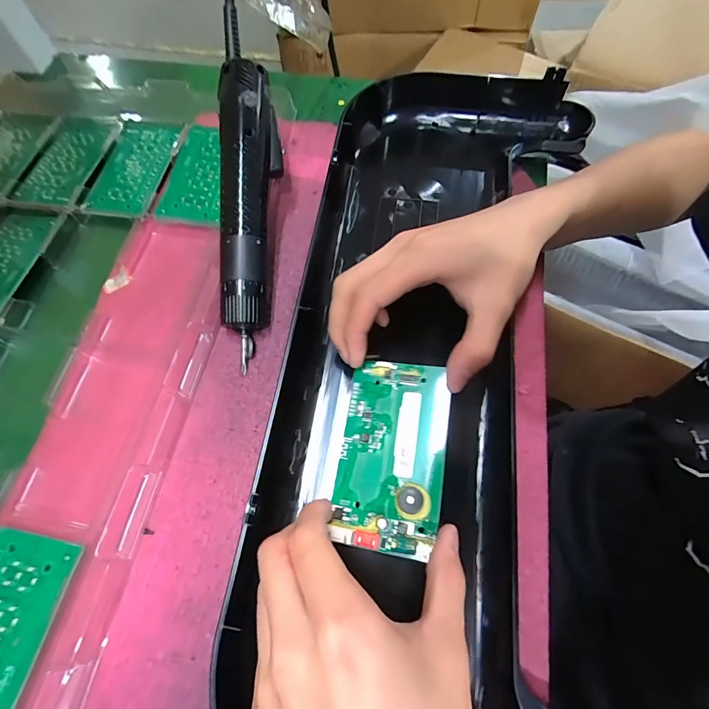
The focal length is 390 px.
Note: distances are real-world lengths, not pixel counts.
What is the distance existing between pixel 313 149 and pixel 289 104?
6.8cm

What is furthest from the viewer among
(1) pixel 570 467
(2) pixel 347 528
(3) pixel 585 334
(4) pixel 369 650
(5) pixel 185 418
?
(3) pixel 585 334

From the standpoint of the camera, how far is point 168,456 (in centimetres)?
25.7

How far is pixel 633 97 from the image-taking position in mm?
702

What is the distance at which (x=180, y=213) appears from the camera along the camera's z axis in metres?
0.329

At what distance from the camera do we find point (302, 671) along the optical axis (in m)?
0.139

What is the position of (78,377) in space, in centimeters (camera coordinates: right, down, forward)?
(-19.7, 1.7, 27.8)

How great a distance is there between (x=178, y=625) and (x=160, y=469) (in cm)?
8.9

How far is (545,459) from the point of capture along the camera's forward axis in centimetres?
24.6

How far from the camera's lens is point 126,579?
0.741ft

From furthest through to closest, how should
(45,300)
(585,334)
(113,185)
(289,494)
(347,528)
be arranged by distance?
(585,334) → (113,185) → (45,300) → (289,494) → (347,528)

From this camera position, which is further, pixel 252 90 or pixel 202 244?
pixel 202 244

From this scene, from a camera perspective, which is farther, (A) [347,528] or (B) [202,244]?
(B) [202,244]

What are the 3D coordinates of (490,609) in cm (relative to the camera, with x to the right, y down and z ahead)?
(7.4, 13.8, 21.1)

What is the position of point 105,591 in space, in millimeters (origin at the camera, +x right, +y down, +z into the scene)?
(-142, 135, 222)

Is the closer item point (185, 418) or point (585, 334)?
point (185, 418)

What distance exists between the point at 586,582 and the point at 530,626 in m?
0.188

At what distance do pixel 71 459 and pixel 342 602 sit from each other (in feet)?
0.703

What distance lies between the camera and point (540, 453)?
0.248 metres

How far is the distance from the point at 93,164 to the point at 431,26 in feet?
2.762

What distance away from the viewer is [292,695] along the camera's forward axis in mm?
138

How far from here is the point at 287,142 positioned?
37.1 cm

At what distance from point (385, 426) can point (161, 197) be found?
0.275m
